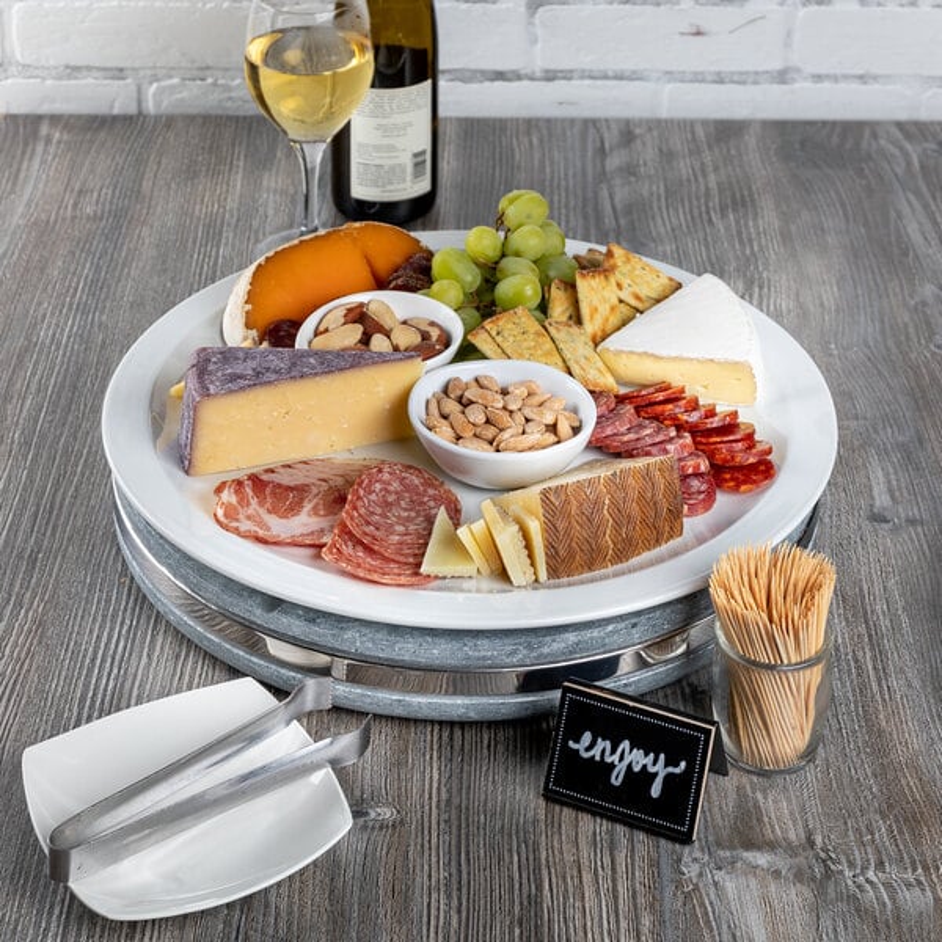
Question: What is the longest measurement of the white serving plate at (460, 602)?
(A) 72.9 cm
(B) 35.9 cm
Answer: (B) 35.9 cm

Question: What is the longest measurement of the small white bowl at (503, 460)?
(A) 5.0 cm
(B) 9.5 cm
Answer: (B) 9.5 cm

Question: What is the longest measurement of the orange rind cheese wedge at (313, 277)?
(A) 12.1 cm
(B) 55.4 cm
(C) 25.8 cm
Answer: (A) 12.1 cm

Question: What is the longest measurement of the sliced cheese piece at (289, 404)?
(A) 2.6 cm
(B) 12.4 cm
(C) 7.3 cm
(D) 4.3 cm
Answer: (B) 12.4 cm

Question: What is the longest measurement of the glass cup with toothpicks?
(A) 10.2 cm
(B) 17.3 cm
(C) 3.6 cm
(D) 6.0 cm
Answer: (A) 10.2 cm

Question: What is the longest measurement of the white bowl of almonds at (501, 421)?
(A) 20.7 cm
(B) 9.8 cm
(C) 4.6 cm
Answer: (B) 9.8 cm

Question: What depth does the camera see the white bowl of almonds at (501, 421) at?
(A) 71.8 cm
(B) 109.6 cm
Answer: (B) 109.6 cm

